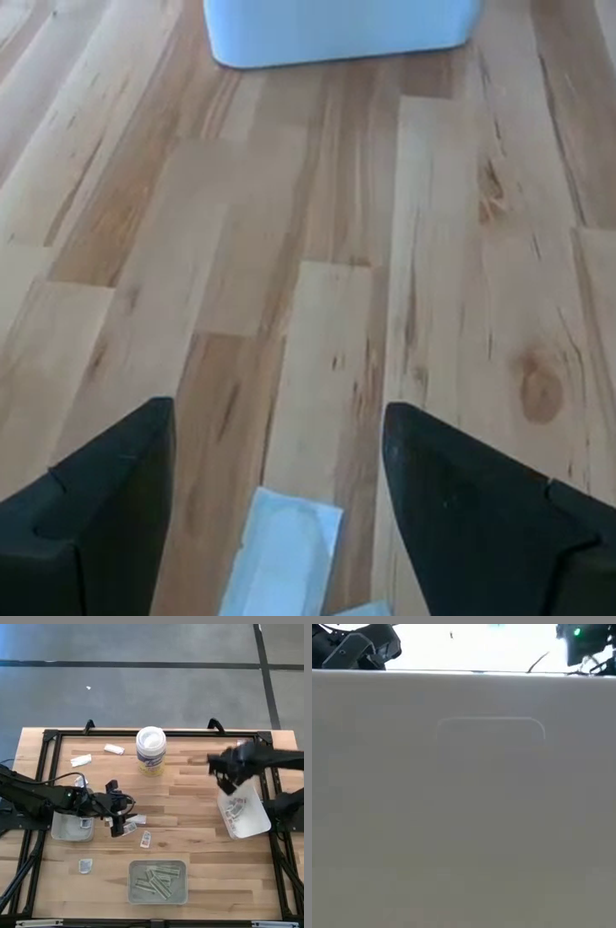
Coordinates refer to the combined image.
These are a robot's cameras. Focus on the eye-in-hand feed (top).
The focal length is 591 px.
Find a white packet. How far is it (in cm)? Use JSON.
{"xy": [277, 556], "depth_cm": 21.7}
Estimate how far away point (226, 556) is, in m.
0.22
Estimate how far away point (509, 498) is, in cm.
7.0
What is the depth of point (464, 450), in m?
0.09
